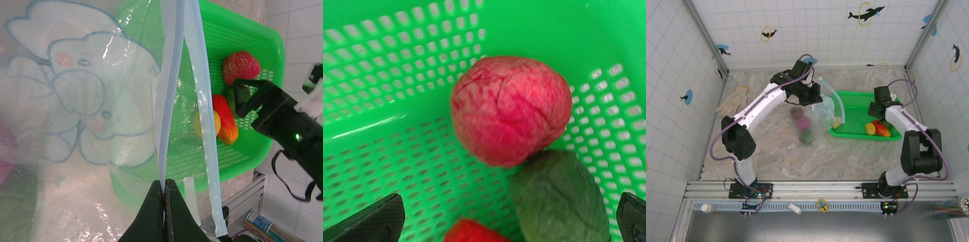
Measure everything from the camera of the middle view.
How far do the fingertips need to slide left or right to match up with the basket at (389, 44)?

My estimate is 6.0 centimeters to the left.

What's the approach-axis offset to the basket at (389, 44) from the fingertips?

4.5 centimeters in the pointing direction.

